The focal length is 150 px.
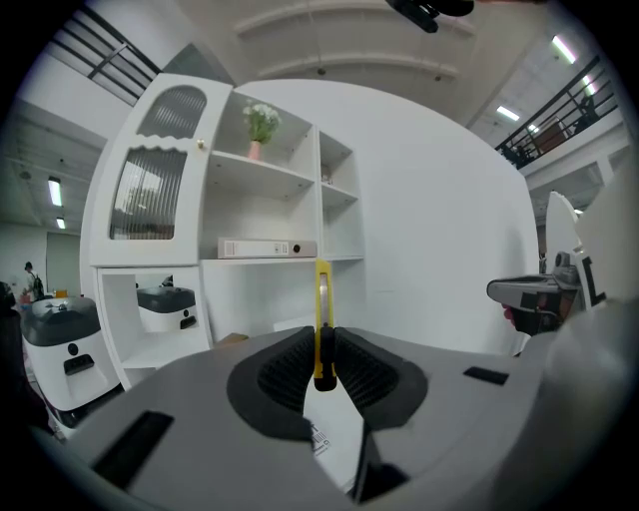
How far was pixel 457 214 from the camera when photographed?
0.684 m

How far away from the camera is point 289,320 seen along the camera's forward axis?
730 mm

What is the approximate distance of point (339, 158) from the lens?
0.830m

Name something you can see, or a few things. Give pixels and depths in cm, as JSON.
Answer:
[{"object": "yellow utility knife", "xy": [323, 319], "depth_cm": 11.3}]

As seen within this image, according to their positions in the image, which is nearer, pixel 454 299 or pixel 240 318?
pixel 454 299

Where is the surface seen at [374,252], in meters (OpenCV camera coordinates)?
(0.357, -0.015, 0.968)

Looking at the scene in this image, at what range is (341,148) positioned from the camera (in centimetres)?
74.0

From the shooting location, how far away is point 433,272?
2.559ft

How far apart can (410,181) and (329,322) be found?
1.072 m

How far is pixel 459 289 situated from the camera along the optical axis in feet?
2.248

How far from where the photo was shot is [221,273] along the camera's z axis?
1131 millimetres

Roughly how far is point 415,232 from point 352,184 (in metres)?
0.484

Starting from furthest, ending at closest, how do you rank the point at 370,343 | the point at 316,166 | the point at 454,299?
the point at 454,299 > the point at 316,166 > the point at 370,343

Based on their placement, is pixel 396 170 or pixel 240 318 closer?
pixel 396 170

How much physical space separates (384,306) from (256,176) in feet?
3.349

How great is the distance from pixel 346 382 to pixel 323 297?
66mm

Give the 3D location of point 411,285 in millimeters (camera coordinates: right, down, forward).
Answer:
(570, 200, 856)

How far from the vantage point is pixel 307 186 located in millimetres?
603
